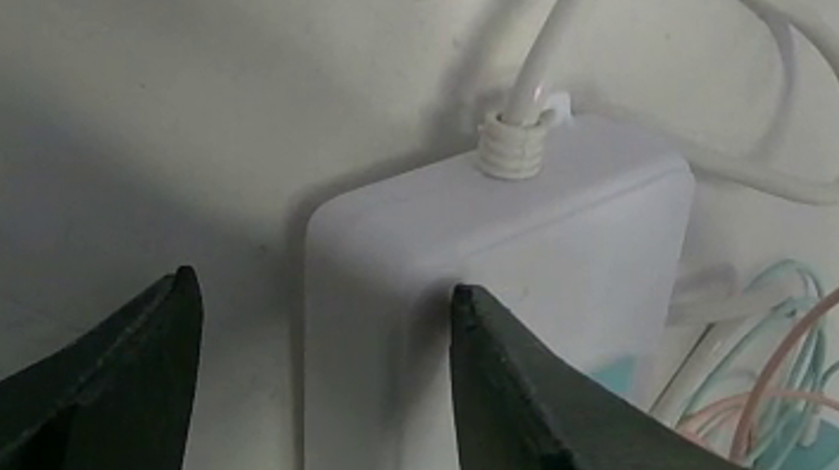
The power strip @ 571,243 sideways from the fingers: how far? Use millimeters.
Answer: 43 millimeters to the right
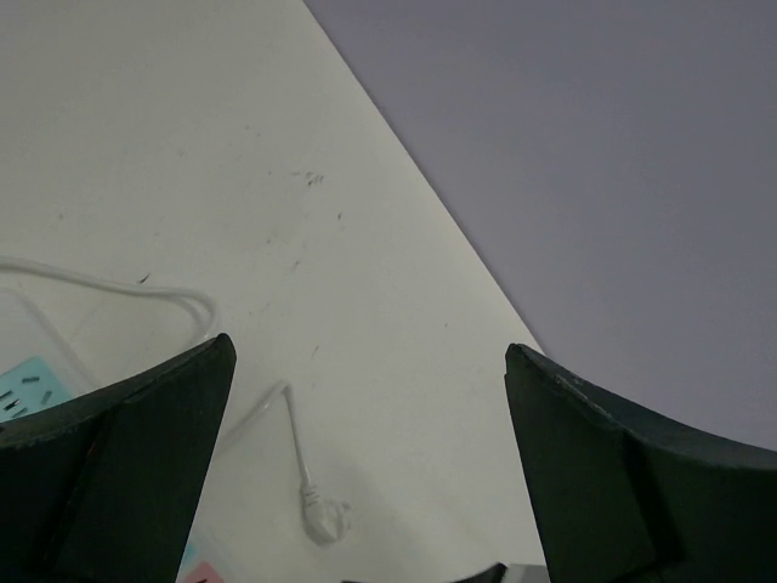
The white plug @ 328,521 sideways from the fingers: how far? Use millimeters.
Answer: 47 millimeters to the left
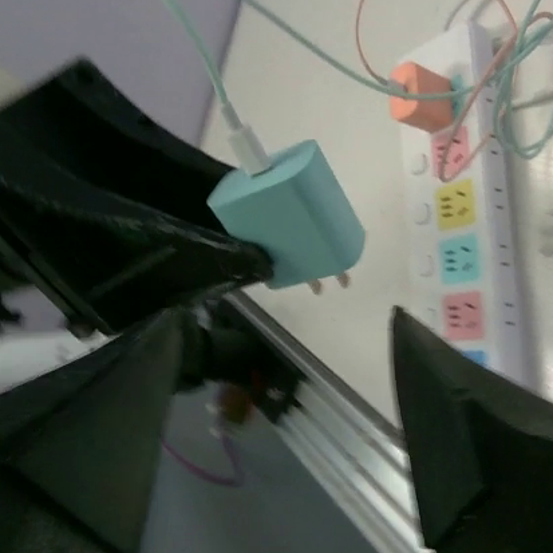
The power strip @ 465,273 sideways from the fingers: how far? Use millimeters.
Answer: 124 millimeters to the right
